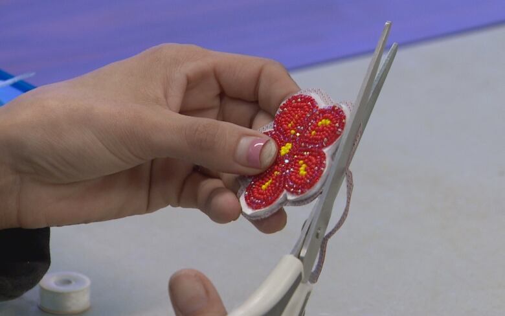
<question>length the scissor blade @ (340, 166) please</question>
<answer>~11.3 cm</answer>
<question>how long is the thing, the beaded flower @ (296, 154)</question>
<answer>~6.2 cm</answer>
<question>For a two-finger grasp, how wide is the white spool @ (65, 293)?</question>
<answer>~2.1 cm</answer>
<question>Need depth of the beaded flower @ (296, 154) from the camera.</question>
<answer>~54.6 cm</answer>
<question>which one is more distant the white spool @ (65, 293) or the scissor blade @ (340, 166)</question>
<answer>the white spool</answer>
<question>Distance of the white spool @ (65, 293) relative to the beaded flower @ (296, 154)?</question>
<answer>~15.1 cm</answer>
